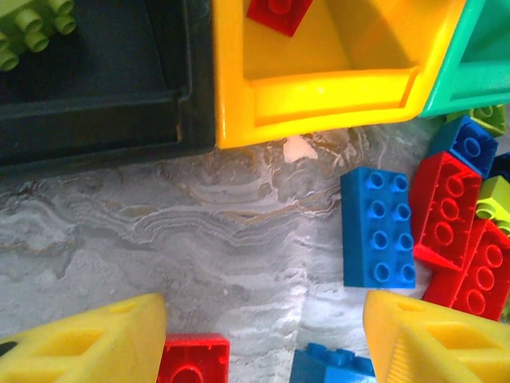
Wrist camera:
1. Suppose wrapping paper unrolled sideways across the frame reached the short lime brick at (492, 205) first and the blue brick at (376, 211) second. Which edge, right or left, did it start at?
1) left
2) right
2)
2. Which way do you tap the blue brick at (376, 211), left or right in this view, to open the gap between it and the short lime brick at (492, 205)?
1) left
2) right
1)
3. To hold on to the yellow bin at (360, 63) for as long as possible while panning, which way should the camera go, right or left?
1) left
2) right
2)
